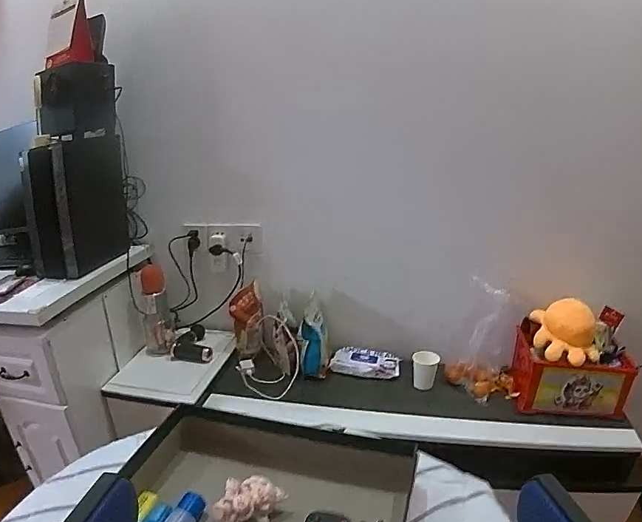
Could you estimate how far the spot at (268, 95) is from the camera in m?

1.22 m.

Could you estimate how far the spot at (558, 29) is from the camera in m?

1.02 m.

Could you estimate how far the spot at (257, 287) is from the camera in m?

1.36 m.

Could you estimate how far the spot at (444, 8) is from the camera in m?

1.07 m.

Could you estimate how far the spot at (280, 407) is from the camera in m?

1.10 m.

Could you estimate how far the spot at (234, 259) is from the camera in m?

1.34 m.

